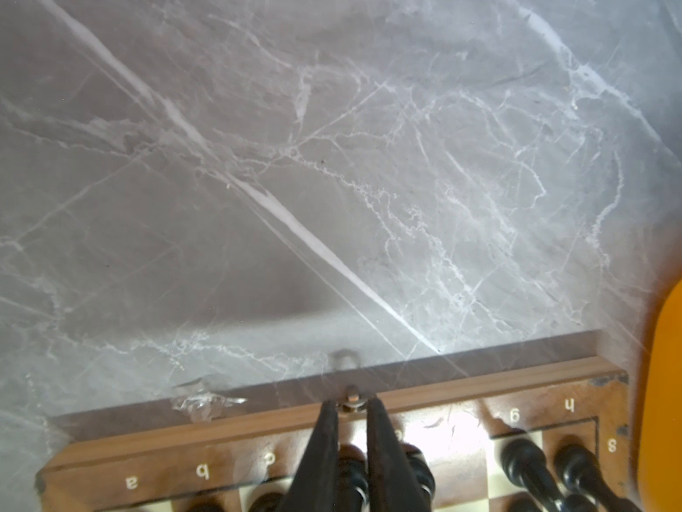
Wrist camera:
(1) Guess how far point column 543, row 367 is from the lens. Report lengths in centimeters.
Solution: Depth: 13.7 cm.
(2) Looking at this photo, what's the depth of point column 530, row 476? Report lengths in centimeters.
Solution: 11.5 cm, roughly.
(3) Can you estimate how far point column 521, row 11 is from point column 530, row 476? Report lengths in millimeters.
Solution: Somewhere around 177 mm.
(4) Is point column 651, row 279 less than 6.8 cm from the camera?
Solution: no
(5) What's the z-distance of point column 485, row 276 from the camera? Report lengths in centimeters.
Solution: About 13.1 cm.
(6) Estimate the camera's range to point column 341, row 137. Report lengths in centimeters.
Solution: It's about 12.0 cm away.
